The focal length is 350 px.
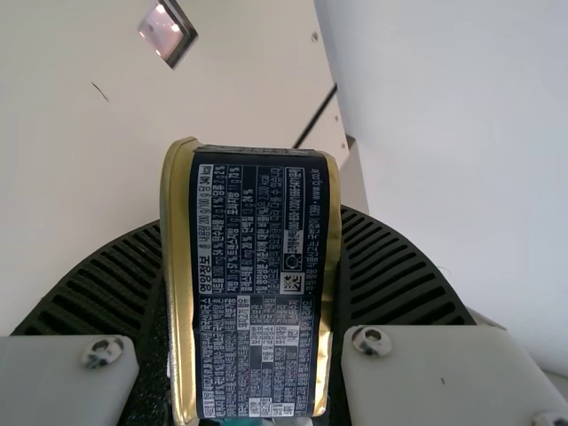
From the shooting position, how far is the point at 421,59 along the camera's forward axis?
22.84 inches

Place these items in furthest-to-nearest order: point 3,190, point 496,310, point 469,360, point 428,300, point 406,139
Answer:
point 496,310, point 406,139, point 3,190, point 428,300, point 469,360

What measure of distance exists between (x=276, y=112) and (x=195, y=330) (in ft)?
1.819

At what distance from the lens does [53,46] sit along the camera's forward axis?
29.0 centimetres

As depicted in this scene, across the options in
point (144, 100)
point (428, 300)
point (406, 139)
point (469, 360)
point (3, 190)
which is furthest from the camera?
point (406, 139)

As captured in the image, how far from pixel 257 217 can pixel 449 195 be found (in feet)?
2.736

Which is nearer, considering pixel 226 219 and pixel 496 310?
pixel 226 219

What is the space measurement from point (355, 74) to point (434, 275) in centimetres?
69.1

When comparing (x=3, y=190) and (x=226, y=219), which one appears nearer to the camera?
(x=226, y=219)

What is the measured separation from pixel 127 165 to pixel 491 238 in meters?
0.842

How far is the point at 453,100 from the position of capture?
2.025ft

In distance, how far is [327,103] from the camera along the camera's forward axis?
2.460ft

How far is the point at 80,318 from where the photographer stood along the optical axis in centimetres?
8.0

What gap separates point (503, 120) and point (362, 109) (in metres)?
0.285

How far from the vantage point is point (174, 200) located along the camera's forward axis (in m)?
0.093

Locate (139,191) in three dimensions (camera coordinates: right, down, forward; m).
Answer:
(-0.184, -0.021, 0.441)

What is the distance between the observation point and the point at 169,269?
9.5 centimetres

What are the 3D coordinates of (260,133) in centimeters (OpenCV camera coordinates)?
(-4.1, -12.9, 60.4)

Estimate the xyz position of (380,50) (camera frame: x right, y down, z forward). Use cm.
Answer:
(17.2, -28.1, 61.5)

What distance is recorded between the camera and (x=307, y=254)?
0.322 ft

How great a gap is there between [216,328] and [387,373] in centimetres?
5.5

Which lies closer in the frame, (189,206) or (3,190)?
(189,206)

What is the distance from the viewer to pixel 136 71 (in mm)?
361
